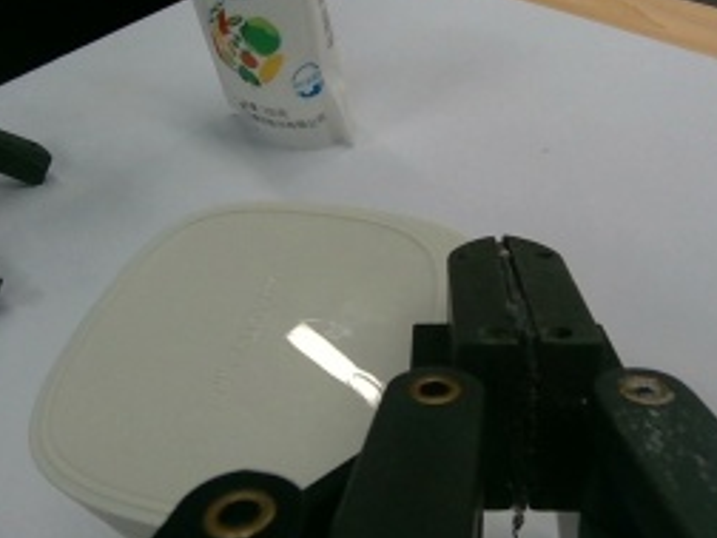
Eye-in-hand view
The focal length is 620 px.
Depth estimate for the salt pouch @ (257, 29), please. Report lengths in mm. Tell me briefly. The salt pouch @ (257, 29) appears at a camera distance of 315 millimetres.
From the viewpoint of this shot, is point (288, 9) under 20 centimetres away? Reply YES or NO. NO
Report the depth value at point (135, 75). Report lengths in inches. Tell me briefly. The camera is separated from point (135, 75) by 17.9 inches.
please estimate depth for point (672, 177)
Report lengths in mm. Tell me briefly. Seen from the camera, point (672, 177) lies at a depth of 286 millimetres.
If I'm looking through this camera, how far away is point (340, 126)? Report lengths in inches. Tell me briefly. Point (340, 126) sits 13.8 inches from the camera.
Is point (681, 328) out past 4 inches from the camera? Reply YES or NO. YES
